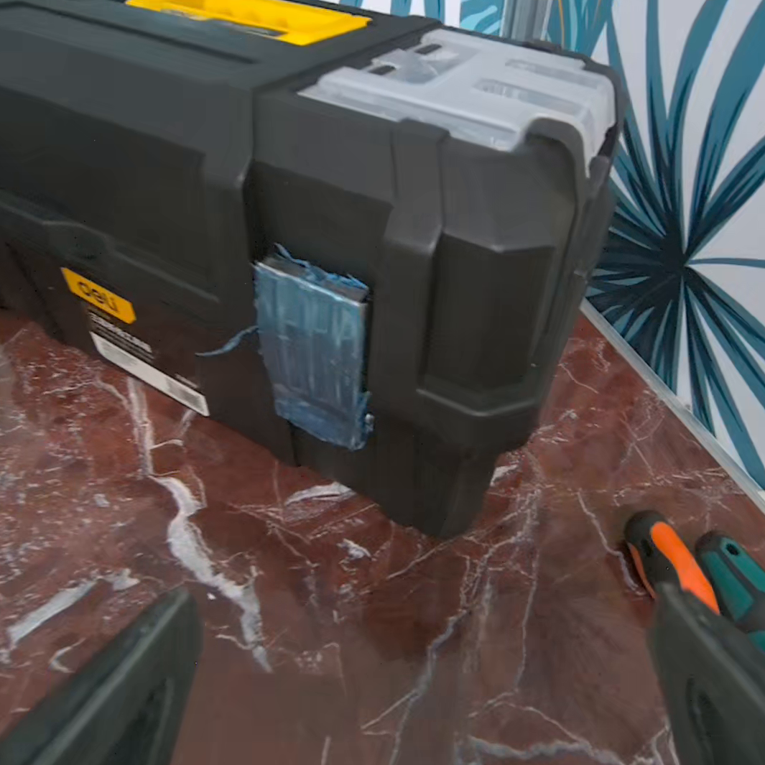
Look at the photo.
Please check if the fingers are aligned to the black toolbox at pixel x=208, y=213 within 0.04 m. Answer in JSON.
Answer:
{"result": false}
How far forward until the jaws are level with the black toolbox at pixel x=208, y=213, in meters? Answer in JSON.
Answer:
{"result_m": 0.107}
